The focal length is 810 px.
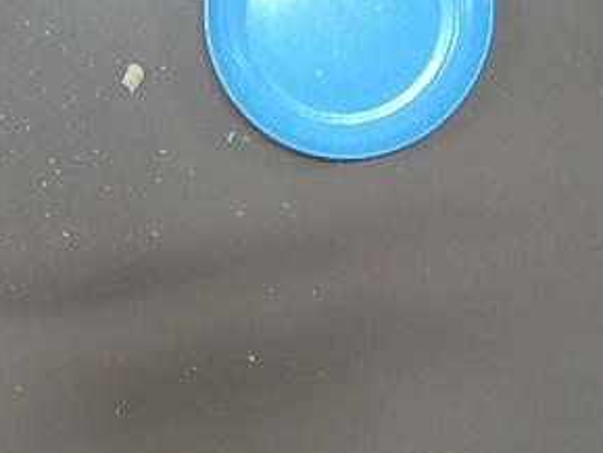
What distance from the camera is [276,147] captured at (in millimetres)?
584

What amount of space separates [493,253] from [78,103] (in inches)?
12.80

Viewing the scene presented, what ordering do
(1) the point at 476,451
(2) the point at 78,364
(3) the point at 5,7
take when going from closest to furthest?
(3) the point at 5,7
(2) the point at 78,364
(1) the point at 476,451

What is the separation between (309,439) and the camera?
2.074ft

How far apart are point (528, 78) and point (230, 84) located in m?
0.218

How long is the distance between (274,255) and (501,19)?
236mm

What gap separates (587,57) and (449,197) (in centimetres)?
14.1

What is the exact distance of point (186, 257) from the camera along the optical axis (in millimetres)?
592

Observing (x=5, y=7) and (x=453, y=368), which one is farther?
(x=453, y=368)

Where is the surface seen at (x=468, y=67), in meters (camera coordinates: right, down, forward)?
(0.116, -0.111, 0.572)

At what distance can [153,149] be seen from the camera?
574 mm

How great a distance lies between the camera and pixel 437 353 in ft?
2.068

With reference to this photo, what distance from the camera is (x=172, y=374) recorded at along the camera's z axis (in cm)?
60.9

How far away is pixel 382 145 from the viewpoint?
0.578 m

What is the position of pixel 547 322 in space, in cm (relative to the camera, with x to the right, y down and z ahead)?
(18.6, 7.2, 63.6)

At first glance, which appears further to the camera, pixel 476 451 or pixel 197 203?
pixel 476 451

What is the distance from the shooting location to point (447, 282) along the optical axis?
62.0 centimetres

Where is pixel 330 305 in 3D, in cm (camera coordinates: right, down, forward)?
(2.1, 5.9, 61.3)

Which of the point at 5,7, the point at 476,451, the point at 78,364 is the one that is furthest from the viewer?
the point at 476,451

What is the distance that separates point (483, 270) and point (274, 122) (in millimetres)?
195

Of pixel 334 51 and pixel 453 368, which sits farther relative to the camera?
pixel 453 368

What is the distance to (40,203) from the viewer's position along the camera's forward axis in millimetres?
571

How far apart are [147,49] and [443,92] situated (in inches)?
8.31
